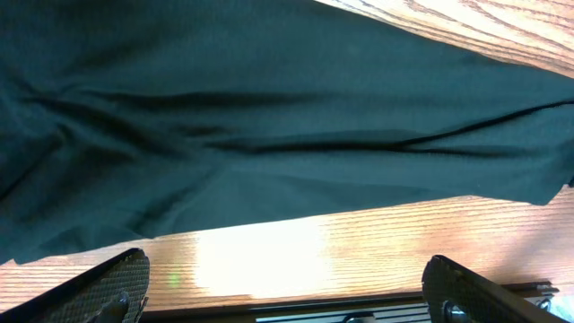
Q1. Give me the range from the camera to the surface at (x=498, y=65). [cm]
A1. 25 cm

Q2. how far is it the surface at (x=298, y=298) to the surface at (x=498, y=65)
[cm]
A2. 34 cm

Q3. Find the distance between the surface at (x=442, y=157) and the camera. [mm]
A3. 283 mm

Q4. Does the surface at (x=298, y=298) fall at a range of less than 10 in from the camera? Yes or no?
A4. No

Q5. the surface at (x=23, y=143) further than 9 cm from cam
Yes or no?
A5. Yes

